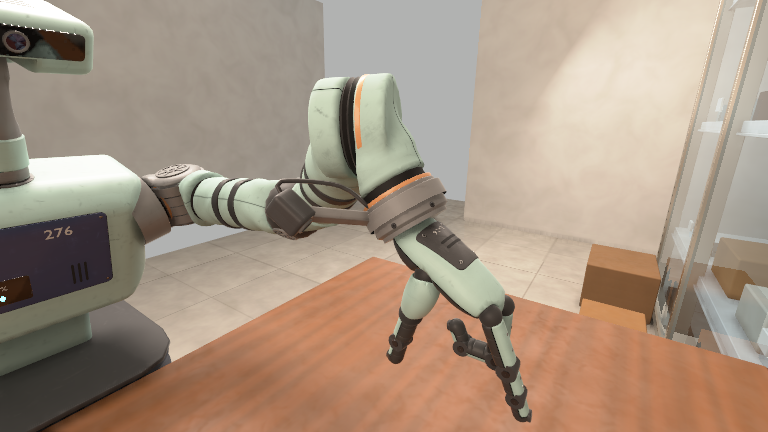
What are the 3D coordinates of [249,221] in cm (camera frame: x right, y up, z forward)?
(-20.8, -0.9, 53.8)

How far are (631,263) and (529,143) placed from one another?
1833mm

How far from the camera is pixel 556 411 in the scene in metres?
0.532

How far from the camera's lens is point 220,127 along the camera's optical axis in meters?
4.499

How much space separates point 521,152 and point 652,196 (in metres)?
1.278

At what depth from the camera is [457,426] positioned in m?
0.502

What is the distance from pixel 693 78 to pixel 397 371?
12.499 ft

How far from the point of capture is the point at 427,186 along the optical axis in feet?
0.780

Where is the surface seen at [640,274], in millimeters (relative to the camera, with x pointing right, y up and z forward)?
(1608, -367, 2175)

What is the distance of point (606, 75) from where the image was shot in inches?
129.62

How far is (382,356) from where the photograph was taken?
64.7 centimetres

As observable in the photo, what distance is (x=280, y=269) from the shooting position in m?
2.897

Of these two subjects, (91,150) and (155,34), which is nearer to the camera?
(91,150)

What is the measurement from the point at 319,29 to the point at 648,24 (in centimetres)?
442.8

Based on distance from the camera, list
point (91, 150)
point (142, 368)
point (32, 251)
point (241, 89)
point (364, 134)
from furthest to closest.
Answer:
point (241, 89) → point (91, 150) → point (142, 368) → point (32, 251) → point (364, 134)

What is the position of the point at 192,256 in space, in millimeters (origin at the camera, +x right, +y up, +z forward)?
(-1726, -365, 3126)

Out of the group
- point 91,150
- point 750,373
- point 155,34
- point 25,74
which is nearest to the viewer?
point 750,373

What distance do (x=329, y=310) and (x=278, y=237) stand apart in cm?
303.2

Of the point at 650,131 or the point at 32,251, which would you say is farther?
the point at 650,131

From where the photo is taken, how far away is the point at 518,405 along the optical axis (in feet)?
0.735

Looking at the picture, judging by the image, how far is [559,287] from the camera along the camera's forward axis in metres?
2.681

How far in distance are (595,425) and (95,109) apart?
449.1cm

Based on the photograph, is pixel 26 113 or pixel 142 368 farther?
pixel 26 113
